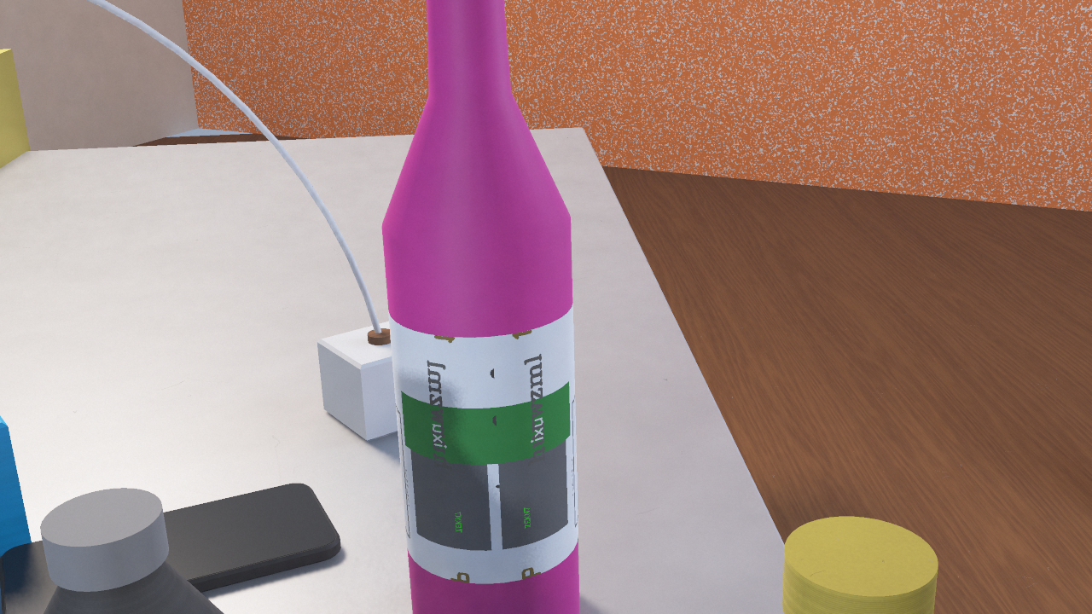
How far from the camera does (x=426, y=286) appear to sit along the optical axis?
0.46m

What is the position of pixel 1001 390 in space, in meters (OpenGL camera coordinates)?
(0.831, -0.152, -2.188)

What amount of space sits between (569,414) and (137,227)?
2.626 ft

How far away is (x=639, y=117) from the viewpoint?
3803 mm

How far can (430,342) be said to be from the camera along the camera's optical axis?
0.47 metres

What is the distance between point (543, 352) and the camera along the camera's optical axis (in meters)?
0.47

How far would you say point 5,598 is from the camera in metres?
0.56

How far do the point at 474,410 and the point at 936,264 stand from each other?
2.59 meters

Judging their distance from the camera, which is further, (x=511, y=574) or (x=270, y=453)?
(x=270, y=453)

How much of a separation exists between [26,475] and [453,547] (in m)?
0.32

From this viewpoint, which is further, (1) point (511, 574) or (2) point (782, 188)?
(2) point (782, 188)

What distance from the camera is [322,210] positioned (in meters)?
0.72

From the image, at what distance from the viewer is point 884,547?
243 millimetres

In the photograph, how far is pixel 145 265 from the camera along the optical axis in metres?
1.06

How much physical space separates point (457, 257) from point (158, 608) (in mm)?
182

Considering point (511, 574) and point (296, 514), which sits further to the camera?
point (296, 514)

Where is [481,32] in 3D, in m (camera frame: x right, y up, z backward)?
(-0.024, 0.102, -0.444)

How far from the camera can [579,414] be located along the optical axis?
0.74 m

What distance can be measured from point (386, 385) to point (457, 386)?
9.85 inches

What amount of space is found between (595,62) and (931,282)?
1.48 metres

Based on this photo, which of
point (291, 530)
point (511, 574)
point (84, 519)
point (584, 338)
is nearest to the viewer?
point (84, 519)

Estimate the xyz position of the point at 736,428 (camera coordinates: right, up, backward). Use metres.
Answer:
(0.330, -0.210, -2.072)

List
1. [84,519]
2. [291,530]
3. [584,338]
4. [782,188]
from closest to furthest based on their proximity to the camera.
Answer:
[84,519], [291,530], [584,338], [782,188]
